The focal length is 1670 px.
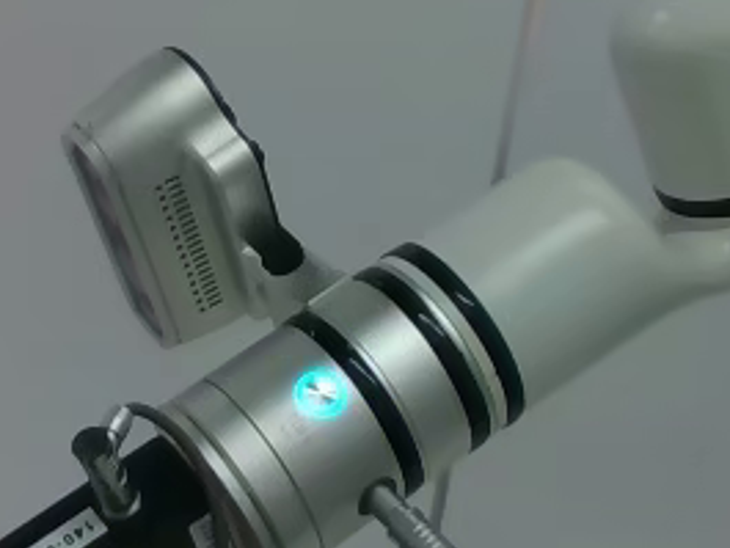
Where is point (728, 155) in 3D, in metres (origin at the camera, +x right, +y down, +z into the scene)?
(0.098, -0.032, 0.464)

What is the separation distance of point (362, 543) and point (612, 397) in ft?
0.463

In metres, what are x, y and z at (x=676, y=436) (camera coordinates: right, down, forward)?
(0.142, 0.075, 0.777)

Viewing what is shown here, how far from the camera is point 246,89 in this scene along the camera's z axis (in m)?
0.834

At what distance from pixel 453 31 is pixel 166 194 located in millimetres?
341

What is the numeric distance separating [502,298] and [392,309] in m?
0.030

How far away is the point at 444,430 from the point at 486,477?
1.175 feet

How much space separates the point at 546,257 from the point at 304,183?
1.233ft

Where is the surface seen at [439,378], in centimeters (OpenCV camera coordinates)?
(2.0, 2.8, 44.5)

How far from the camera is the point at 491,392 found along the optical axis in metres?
0.451

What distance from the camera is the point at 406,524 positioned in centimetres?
44.4

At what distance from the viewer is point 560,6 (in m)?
0.792

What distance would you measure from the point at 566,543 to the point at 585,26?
0.241 metres

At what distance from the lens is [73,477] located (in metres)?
0.861

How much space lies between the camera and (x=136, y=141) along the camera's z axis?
48.5 centimetres

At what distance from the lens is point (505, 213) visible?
47.2 centimetres

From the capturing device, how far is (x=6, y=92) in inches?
34.27

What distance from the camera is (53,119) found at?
86.4cm
